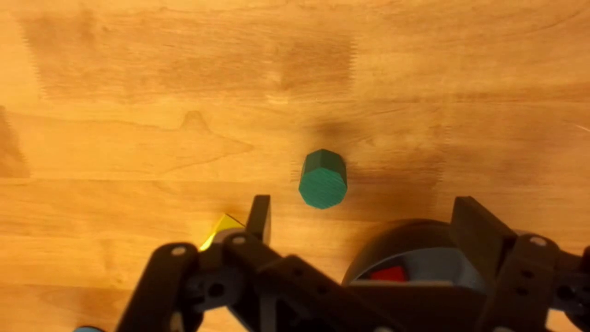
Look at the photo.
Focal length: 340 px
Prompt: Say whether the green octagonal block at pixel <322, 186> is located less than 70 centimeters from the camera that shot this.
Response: yes

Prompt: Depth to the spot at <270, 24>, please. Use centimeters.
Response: 25.7 centimeters

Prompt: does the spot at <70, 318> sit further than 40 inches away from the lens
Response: no

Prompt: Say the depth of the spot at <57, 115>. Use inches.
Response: 12.2 inches

